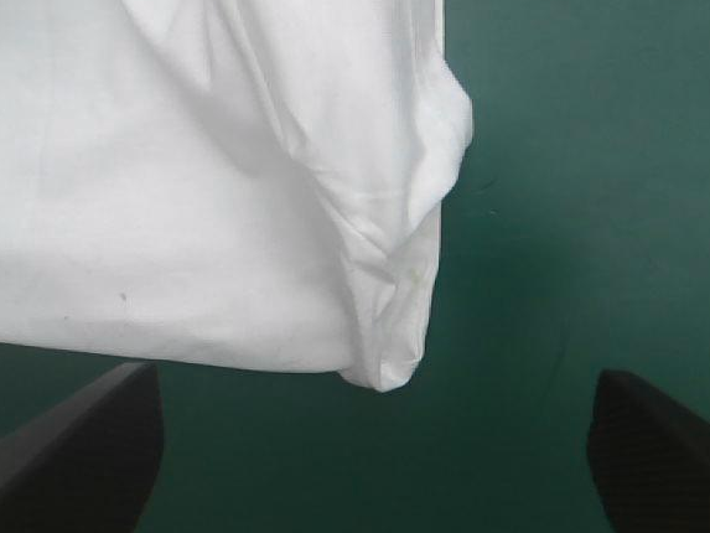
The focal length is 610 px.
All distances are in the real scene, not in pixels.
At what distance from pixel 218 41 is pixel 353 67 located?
4.9 centimetres

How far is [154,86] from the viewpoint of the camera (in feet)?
0.758

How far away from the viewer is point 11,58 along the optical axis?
0.785 feet

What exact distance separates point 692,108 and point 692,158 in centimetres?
1.7

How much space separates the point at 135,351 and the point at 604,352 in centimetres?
18.1

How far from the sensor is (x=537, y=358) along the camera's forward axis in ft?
0.761

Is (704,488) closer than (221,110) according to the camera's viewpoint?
Yes

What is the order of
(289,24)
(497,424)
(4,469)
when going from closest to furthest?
(4,469), (289,24), (497,424)

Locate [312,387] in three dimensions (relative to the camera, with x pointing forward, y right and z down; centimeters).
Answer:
(24.8, -1.7, 4.9)

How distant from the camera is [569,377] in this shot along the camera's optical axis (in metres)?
0.232

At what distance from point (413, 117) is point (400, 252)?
0.045 metres

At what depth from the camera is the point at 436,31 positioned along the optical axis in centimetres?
21.7

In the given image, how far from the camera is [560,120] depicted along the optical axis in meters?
0.217

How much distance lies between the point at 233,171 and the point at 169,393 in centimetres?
9.7

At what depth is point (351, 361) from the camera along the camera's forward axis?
8.97 inches

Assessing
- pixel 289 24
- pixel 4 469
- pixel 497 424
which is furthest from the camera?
pixel 497 424

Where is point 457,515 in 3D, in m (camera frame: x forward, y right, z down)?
(0.248, 0.041, 0.099)

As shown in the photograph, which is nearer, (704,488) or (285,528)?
(704,488)

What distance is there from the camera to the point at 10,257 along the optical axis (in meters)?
0.249

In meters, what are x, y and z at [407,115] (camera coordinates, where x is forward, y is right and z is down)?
(0.193, 0.017, -0.048)

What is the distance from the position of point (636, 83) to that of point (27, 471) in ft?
0.692

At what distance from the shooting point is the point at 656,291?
8.71 inches
